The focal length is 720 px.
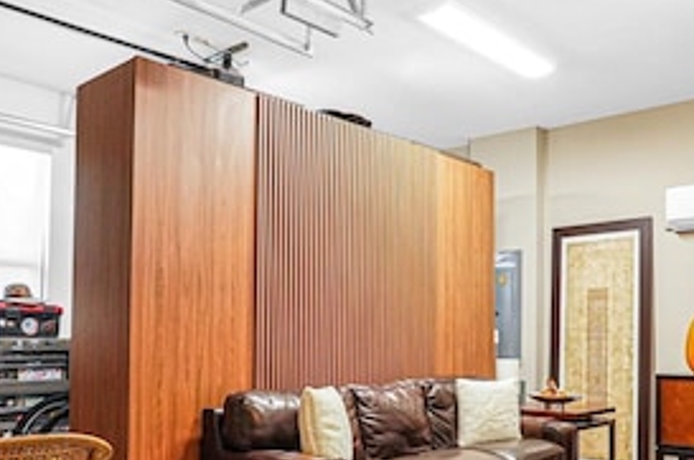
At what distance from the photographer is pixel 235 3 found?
4692 millimetres

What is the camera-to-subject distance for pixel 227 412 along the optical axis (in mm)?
3868

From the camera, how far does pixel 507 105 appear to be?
646 centimetres

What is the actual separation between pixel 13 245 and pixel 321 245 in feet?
10.9

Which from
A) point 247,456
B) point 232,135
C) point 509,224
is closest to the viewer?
point 247,456

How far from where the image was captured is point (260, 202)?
4.40 metres

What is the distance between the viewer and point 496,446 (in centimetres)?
450

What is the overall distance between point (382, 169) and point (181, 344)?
2.01 metres

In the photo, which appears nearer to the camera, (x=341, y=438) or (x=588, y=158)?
(x=341, y=438)

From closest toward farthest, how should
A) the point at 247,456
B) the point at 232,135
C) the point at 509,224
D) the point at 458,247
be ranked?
the point at 247,456
the point at 232,135
the point at 458,247
the point at 509,224

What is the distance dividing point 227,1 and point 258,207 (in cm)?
129

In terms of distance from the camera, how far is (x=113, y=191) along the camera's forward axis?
397 centimetres

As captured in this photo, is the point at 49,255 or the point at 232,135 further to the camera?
the point at 49,255

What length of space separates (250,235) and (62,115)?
3.28 metres

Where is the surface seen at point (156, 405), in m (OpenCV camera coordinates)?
(-0.99, 0.93, 3.77)

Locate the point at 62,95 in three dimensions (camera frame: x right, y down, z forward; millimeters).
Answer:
(-2491, -1146, 6787)

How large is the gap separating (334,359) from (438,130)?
336cm

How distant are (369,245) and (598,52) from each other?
6.93ft

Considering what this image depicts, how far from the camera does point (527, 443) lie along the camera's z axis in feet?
15.0

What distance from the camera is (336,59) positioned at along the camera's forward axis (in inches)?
220

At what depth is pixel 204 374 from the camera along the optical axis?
4002mm

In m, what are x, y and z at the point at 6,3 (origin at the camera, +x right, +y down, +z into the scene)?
(-2.01, -1.31, 4.67)

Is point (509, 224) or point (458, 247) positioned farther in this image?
point (509, 224)
